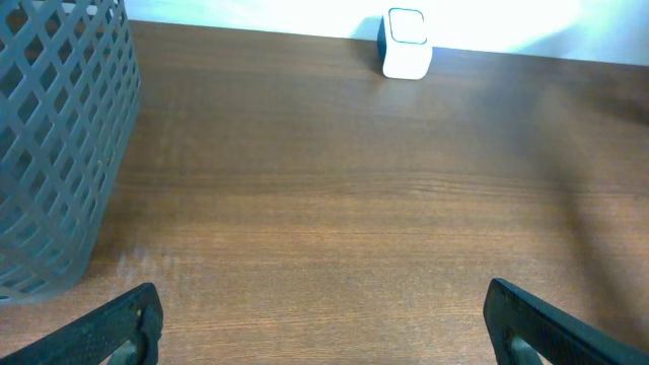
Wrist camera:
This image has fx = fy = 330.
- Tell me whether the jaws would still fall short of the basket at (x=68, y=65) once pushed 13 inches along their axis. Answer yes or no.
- no
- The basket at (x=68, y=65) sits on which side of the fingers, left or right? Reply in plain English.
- Compared with the jaws, the basket at (x=68, y=65) is off to the left.
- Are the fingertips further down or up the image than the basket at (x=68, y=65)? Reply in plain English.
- In the image, the fingertips appear further down.
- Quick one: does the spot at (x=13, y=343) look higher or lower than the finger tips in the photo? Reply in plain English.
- The spot at (x=13, y=343) is lower in the photo.
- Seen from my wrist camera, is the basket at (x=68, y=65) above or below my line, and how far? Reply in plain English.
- For the arm to point straight at the basket at (x=68, y=65), its up/down shift in the gripper's own frame is 1.6 inches up.
